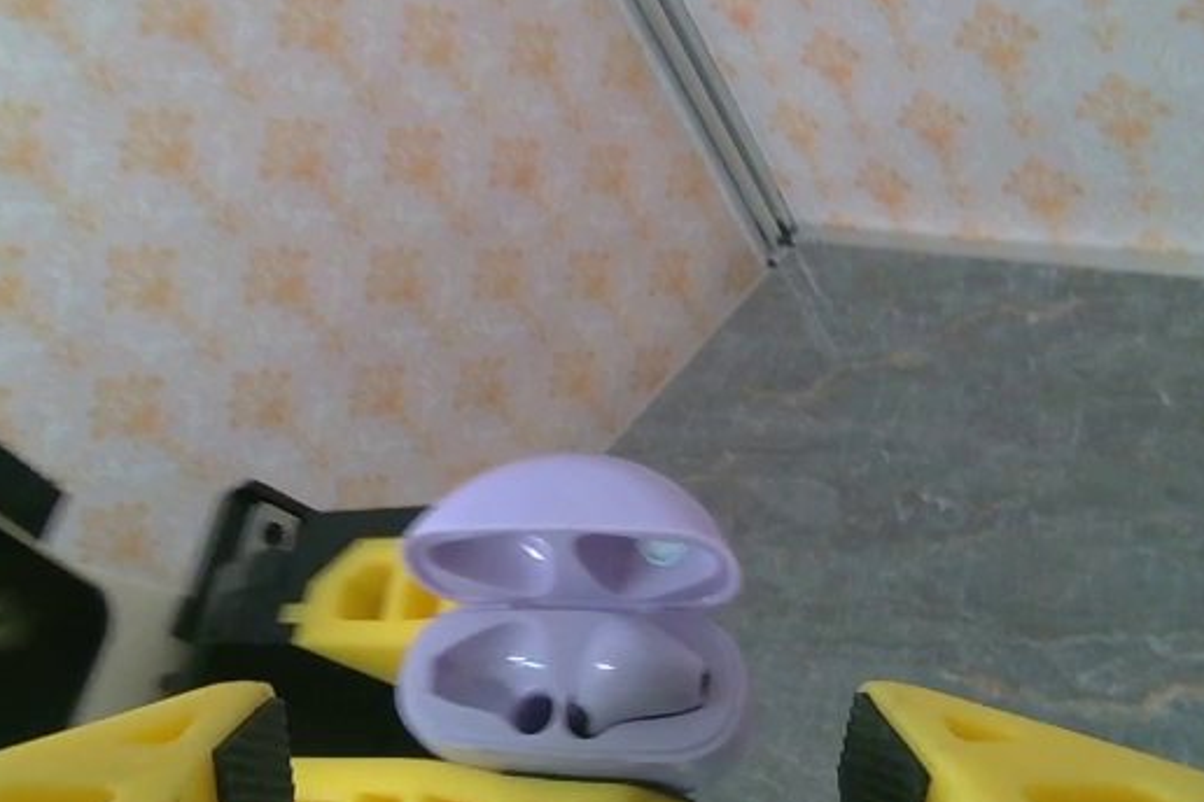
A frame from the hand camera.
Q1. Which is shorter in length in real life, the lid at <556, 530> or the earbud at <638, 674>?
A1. the earbud

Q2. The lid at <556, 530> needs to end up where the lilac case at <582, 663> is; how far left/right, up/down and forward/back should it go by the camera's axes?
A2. right: 0.3 centimeters, down: 1.8 centimeters and forward: 0.1 centimeters

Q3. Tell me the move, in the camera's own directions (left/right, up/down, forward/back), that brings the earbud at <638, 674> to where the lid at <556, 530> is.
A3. left: 1.1 centimeters, up: 1.9 centimeters and forward: 0.2 centimeters

